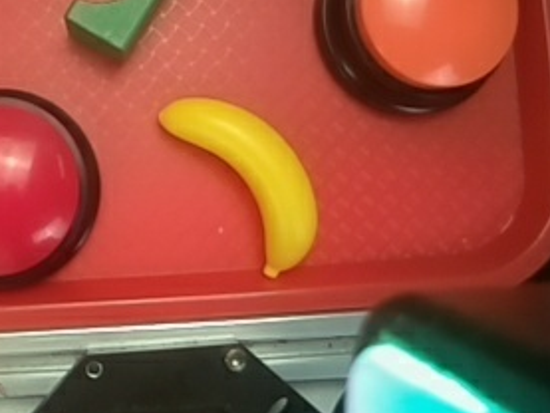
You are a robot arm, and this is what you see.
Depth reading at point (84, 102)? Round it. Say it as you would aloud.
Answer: Twelve inches.
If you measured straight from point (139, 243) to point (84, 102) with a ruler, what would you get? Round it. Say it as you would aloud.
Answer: Three inches.
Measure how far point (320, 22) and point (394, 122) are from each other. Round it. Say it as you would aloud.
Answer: Two inches.
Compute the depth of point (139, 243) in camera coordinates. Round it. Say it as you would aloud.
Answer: Twelve inches.
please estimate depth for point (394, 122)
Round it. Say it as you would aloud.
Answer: Thirteen inches.
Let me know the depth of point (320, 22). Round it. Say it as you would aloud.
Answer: Twelve inches.
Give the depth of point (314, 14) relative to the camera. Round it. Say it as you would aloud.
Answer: Thirteen inches.
